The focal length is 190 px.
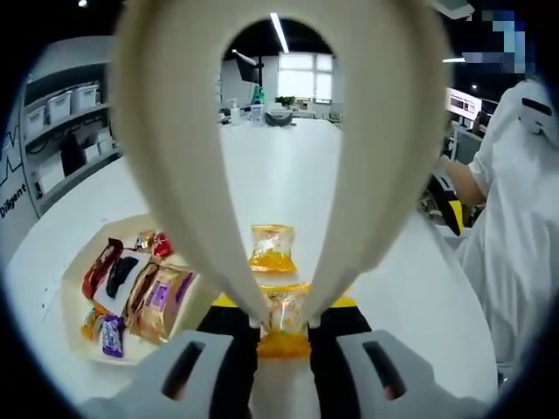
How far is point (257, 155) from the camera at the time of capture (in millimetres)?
500

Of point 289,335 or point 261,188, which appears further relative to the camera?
point 261,188

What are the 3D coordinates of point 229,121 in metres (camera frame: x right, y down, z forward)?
(-0.395, -0.631, 1.198)

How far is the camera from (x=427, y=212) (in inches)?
10.40

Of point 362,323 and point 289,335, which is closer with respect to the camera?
point 362,323

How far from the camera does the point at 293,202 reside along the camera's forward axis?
289mm

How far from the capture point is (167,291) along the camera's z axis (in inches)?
4.69

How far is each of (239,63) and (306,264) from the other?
1964 mm

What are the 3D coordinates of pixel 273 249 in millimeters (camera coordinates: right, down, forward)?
(-10, 40, 178)

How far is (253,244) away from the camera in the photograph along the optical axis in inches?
7.39

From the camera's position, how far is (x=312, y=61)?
3.708 m

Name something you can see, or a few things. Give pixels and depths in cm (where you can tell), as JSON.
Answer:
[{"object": "yellow snack packet", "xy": [284, 319]}, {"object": "white tabletop", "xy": [410, 297], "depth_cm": 13.9}]

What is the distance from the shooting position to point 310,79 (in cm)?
392.1

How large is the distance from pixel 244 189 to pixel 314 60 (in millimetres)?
5231

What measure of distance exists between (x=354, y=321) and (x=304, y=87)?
16.604 ft

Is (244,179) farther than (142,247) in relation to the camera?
Yes

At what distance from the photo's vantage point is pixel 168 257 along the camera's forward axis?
0.167m

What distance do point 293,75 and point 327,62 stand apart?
1.123 m
